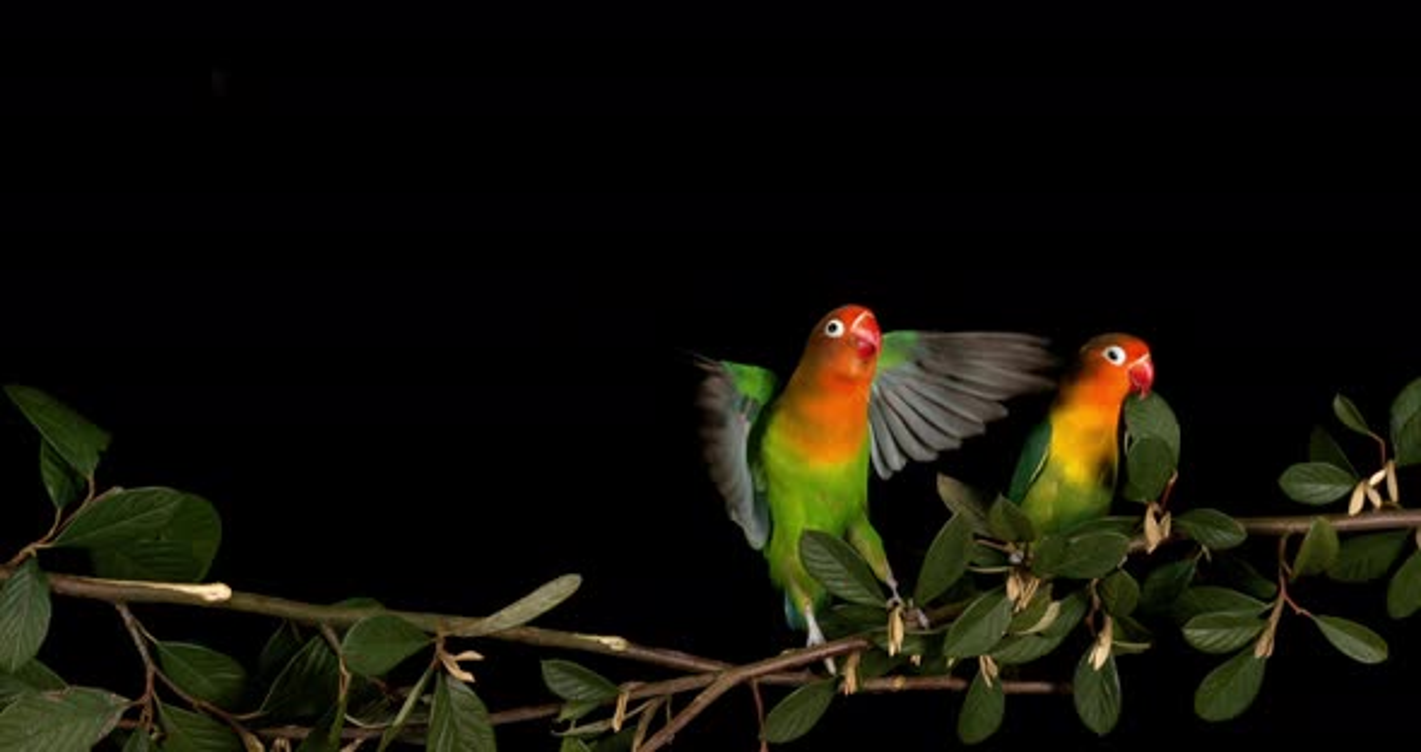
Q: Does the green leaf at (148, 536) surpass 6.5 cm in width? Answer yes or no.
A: No.
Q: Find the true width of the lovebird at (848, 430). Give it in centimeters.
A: 13.9 cm.
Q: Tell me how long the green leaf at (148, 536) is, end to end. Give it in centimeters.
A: 5.6 cm.
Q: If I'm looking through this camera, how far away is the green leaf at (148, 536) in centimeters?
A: 88.9 cm.
